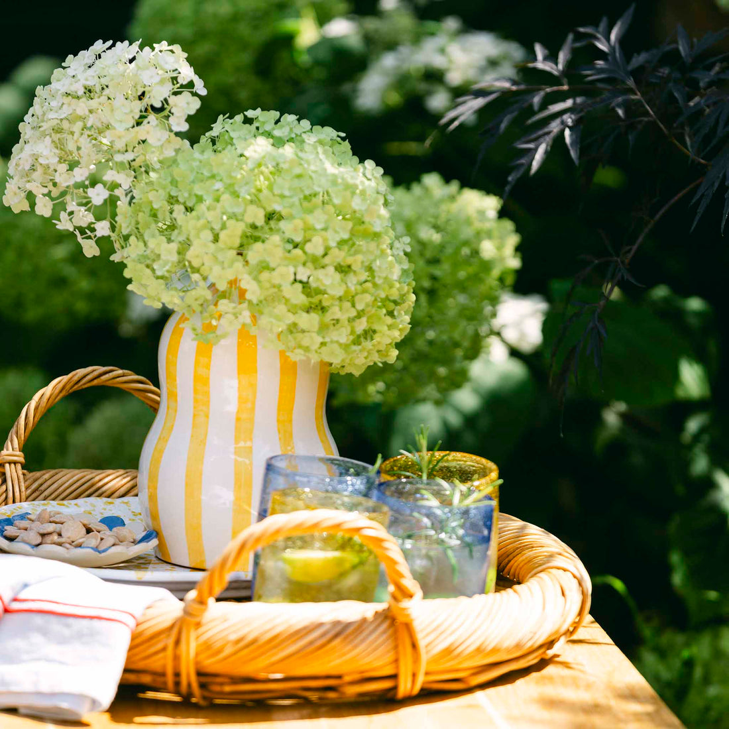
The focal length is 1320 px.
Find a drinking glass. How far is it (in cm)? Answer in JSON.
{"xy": [323, 549], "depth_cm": 98.0}
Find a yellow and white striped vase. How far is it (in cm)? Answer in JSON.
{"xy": [221, 436], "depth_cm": 114.2}
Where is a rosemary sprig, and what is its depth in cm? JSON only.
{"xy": [451, 519], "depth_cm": 100.3}
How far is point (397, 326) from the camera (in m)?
1.159
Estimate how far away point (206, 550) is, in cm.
114.9
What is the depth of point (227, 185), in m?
1.068
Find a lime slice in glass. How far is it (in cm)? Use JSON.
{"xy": [318, 564], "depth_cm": 98.0}
